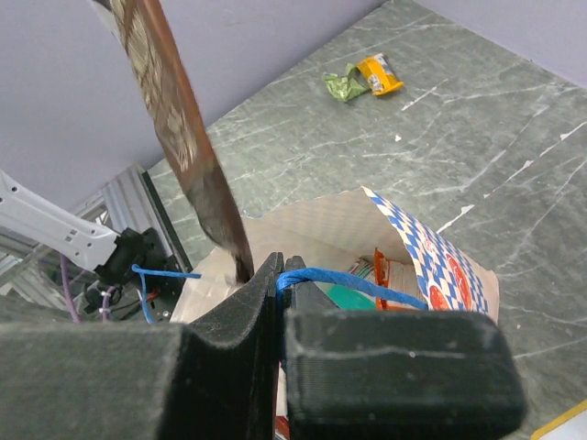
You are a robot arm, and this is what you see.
camera to the yellow-orange packet at pixel 379,73 distance pls
Answer: Around 0.685 m
Tell me the distance between the camera and the spot at 472,137.
Answer: Around 0.598 m
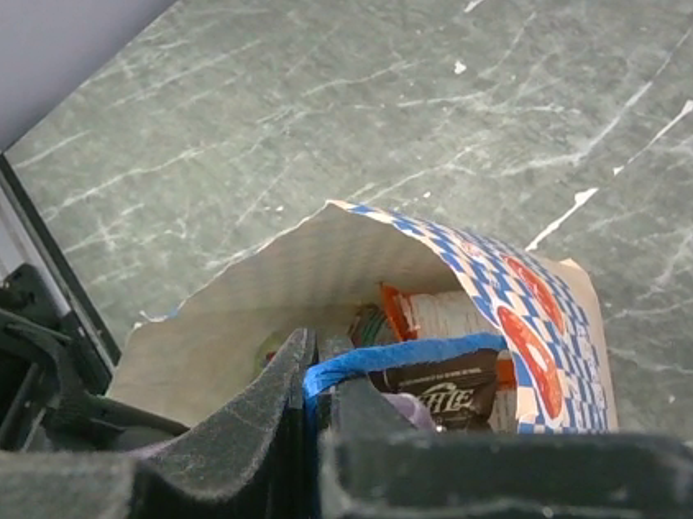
camera to the spot at 401,143 distance pls
Answer: Around 0.620 m
Tell me the distance between the camera and the spot at 639,22.
Answer: Around 0.590 m
